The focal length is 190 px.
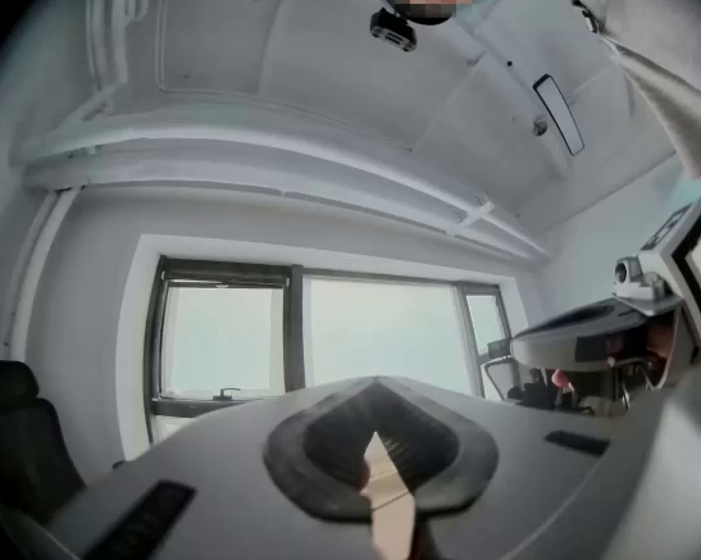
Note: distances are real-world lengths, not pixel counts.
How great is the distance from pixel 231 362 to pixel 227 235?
728 mm

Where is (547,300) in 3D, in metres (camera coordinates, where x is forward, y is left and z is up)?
(1.538, -2.233, -0.229)

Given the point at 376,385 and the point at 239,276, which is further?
the point at 239,276

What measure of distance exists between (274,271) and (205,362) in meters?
0.69

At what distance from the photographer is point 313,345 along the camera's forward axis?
1248 mm

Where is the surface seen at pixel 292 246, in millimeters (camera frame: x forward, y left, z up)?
(1004, 305, 176)

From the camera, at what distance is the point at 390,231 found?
4.340ft

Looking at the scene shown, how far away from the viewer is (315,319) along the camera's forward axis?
129.9 cm

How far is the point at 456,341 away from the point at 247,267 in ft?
6.18

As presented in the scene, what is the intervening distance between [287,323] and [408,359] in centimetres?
98.1

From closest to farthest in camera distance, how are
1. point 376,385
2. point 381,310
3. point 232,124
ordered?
point 376,385, point 232,124, point 381,310

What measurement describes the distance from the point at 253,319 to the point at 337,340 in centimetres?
57.1

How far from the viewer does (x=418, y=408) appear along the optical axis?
2.82 inches

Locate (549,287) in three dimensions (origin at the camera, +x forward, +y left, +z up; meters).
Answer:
(1.536, -2.247, -0.079)

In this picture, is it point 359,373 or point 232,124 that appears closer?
point 232,124

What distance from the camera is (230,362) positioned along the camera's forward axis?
40.25 inches

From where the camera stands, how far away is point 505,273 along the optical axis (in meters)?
1.76

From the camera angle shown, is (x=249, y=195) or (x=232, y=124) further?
(x=249, y=195)

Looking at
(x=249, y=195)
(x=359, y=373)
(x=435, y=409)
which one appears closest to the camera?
(x=435, y=409)

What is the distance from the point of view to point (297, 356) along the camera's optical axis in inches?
42.98

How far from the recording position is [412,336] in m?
1.53

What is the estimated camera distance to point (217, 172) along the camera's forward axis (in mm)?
702

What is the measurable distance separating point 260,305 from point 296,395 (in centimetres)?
121.8
